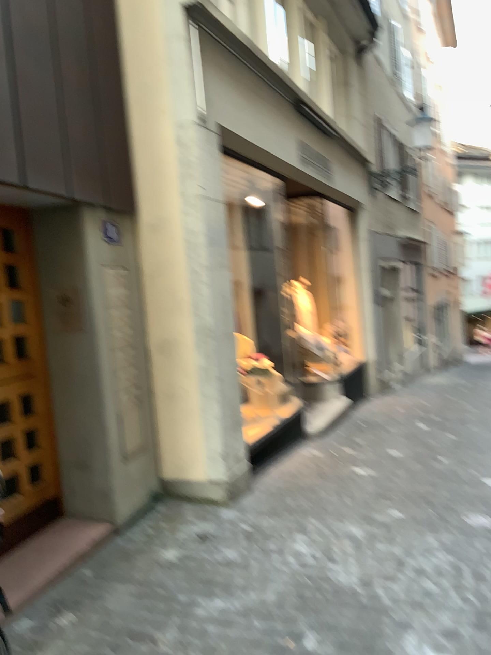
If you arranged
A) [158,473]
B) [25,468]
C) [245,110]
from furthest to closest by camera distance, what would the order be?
[245,110] → [158,473] → [25,468]

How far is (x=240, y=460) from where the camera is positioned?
4.29 meters

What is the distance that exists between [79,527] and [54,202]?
2128mm

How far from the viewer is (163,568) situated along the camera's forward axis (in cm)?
319

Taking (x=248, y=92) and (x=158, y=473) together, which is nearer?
(x=158, y=473)

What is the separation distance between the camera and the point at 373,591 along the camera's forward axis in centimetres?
286

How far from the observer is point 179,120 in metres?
3.96

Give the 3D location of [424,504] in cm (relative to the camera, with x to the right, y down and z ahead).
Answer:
(132, 132, 405)

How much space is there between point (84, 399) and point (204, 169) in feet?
6.08

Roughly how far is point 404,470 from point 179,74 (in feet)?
12.1

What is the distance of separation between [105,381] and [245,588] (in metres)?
1.59

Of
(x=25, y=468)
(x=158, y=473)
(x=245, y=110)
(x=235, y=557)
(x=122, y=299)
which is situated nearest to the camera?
(x=235, y=557)

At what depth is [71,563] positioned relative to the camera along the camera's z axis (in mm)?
3225

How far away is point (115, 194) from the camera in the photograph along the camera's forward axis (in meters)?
3.84

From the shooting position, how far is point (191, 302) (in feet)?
13.3

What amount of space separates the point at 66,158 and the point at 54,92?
0.37 metres

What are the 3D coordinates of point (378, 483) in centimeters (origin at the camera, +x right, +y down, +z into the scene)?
(109, 130, 452)

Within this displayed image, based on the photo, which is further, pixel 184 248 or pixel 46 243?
pixel 184 248

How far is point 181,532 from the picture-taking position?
12.1 ft

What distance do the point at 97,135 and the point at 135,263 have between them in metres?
0.95

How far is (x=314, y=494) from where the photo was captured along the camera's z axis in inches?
171

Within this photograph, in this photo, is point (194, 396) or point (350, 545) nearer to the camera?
point (350, 545)

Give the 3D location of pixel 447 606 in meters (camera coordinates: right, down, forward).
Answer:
(0.99, 1.38, 2.70)
